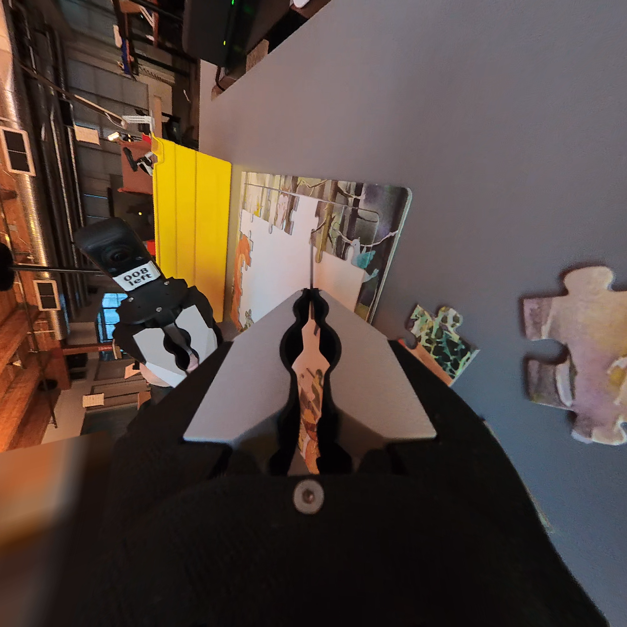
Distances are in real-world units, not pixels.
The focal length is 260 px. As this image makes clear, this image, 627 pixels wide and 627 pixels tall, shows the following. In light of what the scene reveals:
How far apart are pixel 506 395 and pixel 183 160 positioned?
43.4 centimetres

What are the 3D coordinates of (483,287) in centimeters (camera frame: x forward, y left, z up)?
(9.8, -6.4, 1.0)

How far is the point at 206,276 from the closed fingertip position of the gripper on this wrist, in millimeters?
340

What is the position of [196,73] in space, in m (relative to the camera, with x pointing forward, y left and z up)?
(4.567, 2.038, 4.159)

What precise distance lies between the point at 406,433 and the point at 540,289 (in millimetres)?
65

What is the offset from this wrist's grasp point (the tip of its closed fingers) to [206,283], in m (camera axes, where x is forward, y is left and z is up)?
(0.291, 0.179, 0.037)

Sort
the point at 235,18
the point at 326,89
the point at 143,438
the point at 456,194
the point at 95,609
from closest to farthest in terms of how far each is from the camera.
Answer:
the point at 95,609, the point at 143,438, the point at 456,194, the point at 326,89, the point at 235,18

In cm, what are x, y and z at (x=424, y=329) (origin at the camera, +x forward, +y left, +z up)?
(12.0, -5.1, -0.7)

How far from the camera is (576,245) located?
0.076 m

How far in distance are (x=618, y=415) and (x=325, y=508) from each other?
3.25 inches

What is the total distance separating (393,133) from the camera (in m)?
0.132

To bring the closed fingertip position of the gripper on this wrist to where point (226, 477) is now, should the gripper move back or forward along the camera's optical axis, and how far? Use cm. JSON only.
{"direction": "back", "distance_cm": 9.8}

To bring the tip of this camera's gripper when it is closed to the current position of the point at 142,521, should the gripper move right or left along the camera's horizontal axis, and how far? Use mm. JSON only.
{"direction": "left", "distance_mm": 29}

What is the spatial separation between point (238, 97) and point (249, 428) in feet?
1.432

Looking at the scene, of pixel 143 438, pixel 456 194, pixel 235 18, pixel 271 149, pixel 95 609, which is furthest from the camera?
pixel 235 18

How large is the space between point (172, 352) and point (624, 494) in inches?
10.76

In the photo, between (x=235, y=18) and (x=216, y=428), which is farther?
(x=235, y=18)

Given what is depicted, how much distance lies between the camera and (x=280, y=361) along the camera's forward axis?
0.285ft

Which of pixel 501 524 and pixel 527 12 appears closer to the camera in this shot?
pixel 501 524

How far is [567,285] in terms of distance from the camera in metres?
0.078

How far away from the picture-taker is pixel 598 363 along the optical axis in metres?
0.073

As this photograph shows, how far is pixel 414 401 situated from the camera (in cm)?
7.3

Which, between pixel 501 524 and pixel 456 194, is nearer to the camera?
pixel 501 524

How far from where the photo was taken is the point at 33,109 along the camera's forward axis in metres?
4.649

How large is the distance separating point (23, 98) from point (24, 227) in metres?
2.123

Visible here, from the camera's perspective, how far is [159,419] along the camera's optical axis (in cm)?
6.9

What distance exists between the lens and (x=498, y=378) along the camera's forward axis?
95mm
